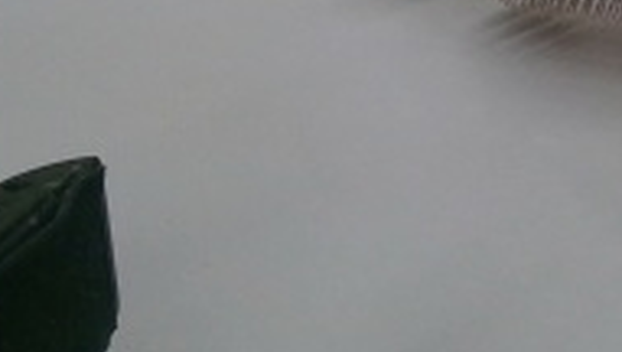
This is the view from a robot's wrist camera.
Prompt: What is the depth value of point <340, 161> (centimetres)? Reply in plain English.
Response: Seen from the camera, point <340, 161> lies at a depth of 23.4 centimetres.

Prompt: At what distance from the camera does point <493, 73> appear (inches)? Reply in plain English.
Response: The camera is separated from point <493, 73> by 10.8 inches.

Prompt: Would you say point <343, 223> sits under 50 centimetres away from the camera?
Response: Yes.

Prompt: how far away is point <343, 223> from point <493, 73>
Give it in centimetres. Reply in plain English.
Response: Measured point to point, point <493, 73> and point <343, 223> are 10.2 centimetres apart.

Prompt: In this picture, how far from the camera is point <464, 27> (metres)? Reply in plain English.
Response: From the viewpoint of this photo, point <464, 27> is 0.298 metres away.

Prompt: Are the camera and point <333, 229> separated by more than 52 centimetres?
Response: No.

